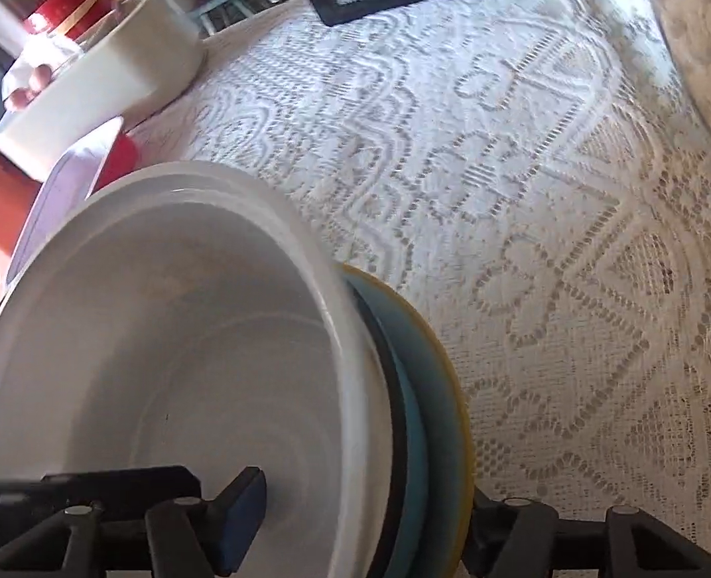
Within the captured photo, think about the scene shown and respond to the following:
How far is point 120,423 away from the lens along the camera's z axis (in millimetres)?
144

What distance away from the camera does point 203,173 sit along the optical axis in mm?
106

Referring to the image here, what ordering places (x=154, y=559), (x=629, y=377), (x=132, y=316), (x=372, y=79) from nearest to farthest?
(x=154, y=559), (x=132, y=316), (x=629, y=377), (x=372, y=79)

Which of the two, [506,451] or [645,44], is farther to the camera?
[645,44]

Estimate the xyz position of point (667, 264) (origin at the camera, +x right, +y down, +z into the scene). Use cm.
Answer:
(13.0, -1.5, 17.8)

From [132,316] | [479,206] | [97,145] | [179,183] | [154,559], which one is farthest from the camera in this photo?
[97,145]

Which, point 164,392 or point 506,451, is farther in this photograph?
point 506,451

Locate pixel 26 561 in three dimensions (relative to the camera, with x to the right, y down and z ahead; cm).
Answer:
(-5.5, 4.2, 5.8)

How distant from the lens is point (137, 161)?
41.9 cm

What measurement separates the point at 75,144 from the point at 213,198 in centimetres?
43.5

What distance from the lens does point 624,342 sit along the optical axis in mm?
173

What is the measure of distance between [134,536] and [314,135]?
28.2 centimetres

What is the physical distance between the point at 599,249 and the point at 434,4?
0.870 ft

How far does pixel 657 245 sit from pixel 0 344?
0.248m

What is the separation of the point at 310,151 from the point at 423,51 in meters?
0.109

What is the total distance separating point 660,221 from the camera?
18.8 cm

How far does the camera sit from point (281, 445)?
13.4cm

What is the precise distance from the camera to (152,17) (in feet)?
1.282

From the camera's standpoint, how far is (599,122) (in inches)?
8.90

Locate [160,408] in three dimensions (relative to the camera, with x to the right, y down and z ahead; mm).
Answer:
(-64, 37, 148)

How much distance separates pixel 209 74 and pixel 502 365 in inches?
16.20

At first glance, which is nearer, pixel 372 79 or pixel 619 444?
pixel 619 444

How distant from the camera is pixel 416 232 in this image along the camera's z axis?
24.2 cm
